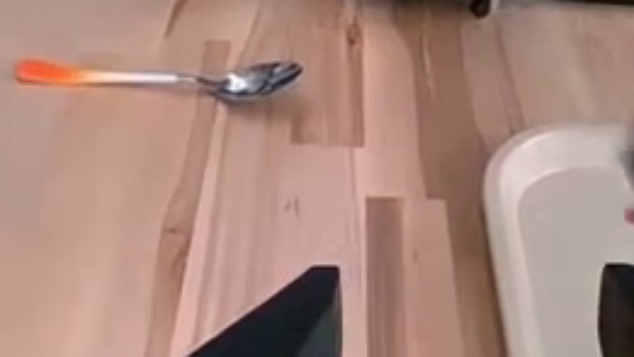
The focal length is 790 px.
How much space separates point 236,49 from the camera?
0.516 m

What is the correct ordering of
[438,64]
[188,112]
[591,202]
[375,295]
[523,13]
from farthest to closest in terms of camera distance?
1. [523,13]
2. [438,64]
3. [188,112]
4. [591,202]
5. [375,295]

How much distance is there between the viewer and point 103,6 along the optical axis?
1.777ft

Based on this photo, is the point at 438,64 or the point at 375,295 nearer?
the point at 375,295

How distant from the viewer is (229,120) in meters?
0.465

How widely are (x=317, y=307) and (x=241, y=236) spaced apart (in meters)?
0.314

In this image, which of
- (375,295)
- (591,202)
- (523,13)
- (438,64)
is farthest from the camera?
(523,13)

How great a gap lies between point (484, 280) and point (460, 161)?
0.087m

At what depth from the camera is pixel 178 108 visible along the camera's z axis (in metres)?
0.472

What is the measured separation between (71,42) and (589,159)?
326 mm

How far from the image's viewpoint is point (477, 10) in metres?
0.557

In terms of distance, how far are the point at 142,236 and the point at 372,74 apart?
186mm

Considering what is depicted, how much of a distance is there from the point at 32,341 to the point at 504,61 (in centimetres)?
33.2

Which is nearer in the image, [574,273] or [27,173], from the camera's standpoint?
[574,273]

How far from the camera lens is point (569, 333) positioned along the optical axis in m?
0.363

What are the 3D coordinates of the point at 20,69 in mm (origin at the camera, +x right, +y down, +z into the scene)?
(-174, -65, 489)

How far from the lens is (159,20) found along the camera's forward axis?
0.534 m

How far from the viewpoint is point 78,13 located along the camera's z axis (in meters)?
0.535

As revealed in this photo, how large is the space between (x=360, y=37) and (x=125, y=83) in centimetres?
15.6

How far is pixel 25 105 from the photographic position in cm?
46.7

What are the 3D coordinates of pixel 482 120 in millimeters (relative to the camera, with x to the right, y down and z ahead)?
(102, -36, 475)

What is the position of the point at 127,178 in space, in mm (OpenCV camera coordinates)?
(-98, 0, 429)

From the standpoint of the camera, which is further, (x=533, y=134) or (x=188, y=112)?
(x=188, y=112)
